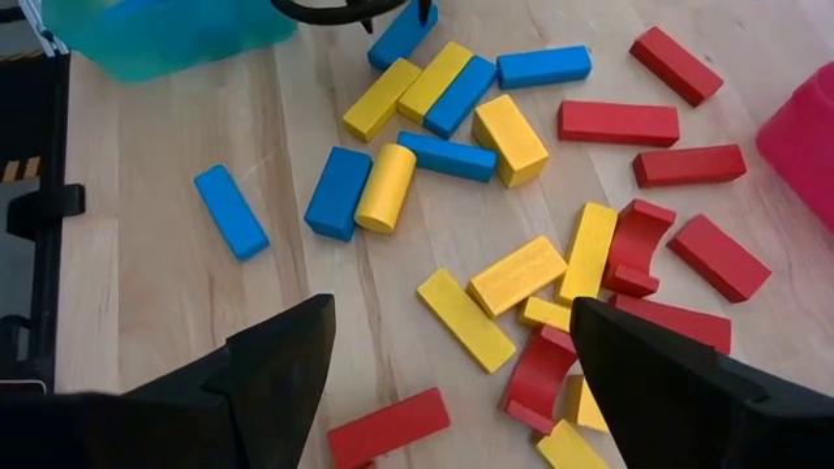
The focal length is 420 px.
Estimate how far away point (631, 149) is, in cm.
33.8
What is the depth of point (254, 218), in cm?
31.5
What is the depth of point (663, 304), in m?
0.298
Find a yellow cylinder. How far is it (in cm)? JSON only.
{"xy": [392, 171], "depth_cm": 30.7}
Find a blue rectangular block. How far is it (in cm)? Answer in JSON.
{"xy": [452, 158], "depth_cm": 31.4}
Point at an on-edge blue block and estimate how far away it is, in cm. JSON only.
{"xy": [549, 65], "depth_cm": 34.9}
